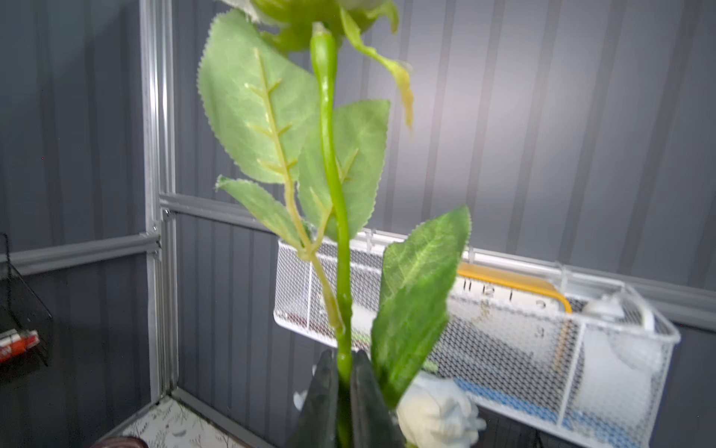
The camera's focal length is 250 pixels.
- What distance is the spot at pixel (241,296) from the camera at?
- It's about 21.1 in away.
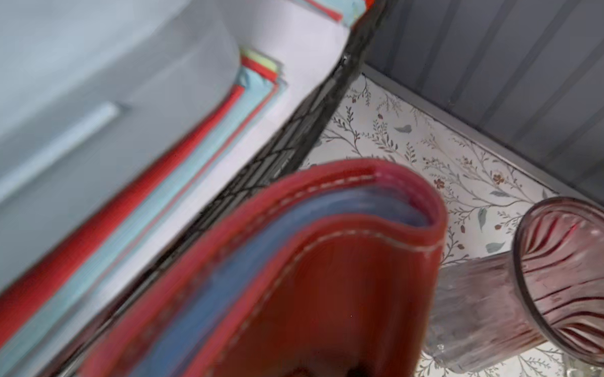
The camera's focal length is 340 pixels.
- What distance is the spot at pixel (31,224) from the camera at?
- It's about 2.6 in away.
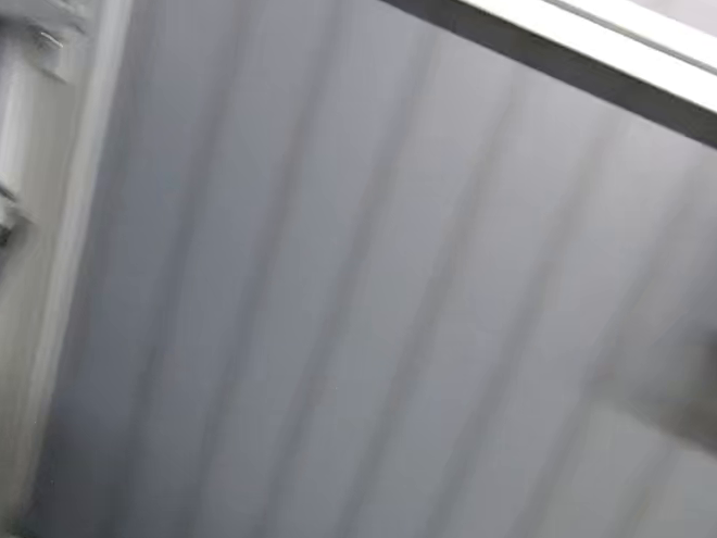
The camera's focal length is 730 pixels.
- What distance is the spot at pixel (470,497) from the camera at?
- It's about 18.7 in away.
